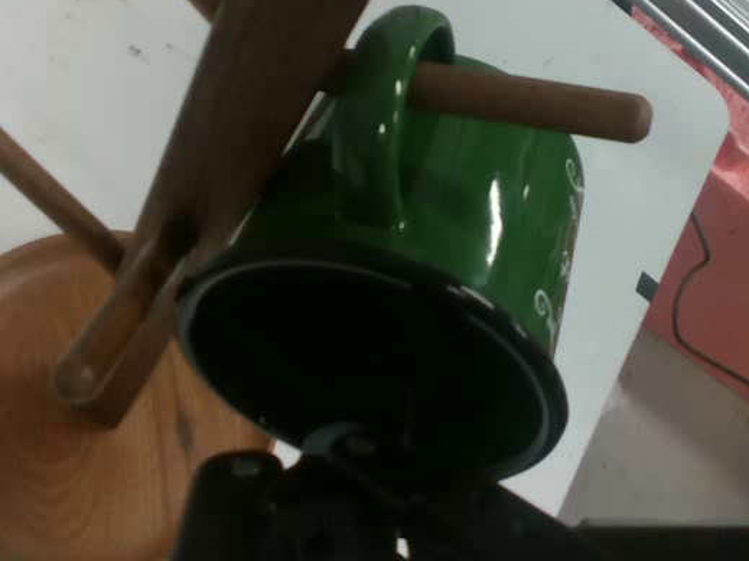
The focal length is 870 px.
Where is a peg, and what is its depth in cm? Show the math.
Location: (527, 104)
Opposite edges: (414, 83), (651, 121)
Size in pixels = √((651 - 414)² + (121 - 83)²) = 240 px
Actual size ≈ 4.6 cm
Depth = focal length × actual size / size in pixels = 870 × 4.6 / 240 = 16.7 cm
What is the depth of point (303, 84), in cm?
17.2
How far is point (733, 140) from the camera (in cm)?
103.9
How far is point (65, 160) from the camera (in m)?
0.43
